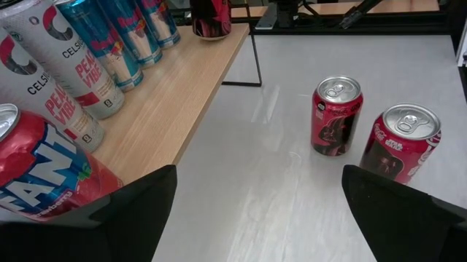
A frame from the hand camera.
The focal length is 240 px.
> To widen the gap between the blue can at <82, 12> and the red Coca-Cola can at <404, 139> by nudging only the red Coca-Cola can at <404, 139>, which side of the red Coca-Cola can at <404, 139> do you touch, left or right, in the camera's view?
left
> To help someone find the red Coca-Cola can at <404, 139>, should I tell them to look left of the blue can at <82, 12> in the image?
no
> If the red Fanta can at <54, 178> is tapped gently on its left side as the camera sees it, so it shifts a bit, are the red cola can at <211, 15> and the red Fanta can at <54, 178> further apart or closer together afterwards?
closer together
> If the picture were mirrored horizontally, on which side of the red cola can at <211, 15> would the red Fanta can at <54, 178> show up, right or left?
right
